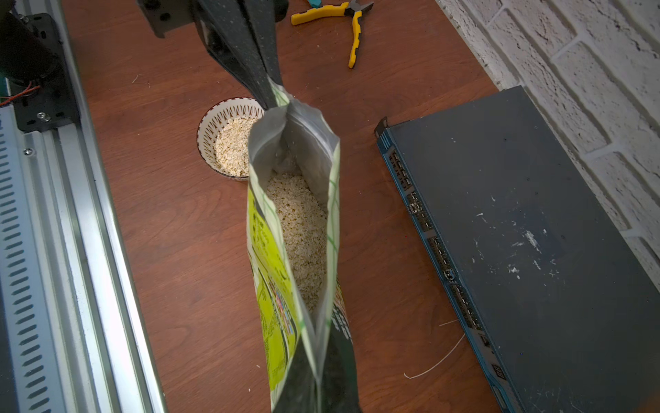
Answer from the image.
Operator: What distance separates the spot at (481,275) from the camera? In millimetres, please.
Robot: 315 mm
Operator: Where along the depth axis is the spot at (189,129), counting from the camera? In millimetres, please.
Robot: 368 mm
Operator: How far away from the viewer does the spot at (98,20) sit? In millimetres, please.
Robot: 402 mm
